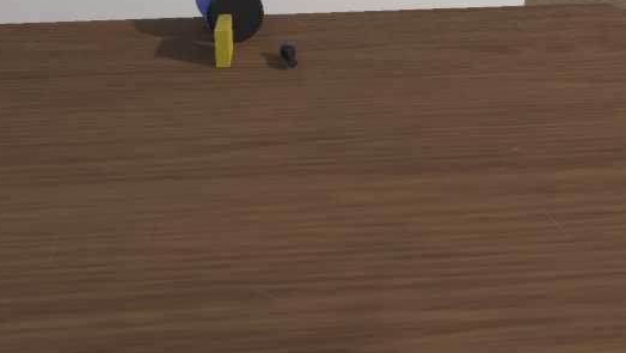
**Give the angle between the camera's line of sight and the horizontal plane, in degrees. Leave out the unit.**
30

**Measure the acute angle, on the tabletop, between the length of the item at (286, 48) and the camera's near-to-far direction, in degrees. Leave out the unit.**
10

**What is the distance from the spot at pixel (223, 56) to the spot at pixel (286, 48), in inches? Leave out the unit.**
3

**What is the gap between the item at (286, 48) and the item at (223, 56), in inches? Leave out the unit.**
2

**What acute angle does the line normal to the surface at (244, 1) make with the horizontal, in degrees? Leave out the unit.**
0

